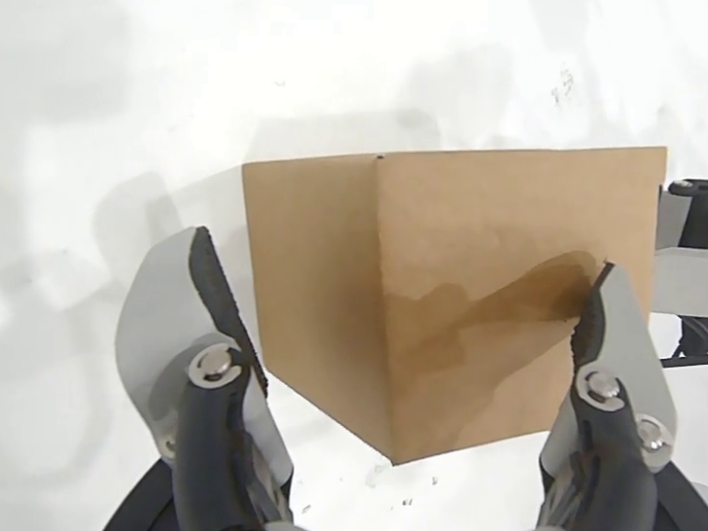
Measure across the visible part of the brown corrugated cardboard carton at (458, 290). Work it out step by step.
Physical size: about 7.3 cm
Opposite edges: (454, 151), (463, 446)
Size in pixels = sqrt((463 - 454)^2 + (446 - 151)^2) = 295 px
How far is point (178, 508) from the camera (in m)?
0.066
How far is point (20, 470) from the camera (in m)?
0.134
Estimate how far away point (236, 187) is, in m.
0.164
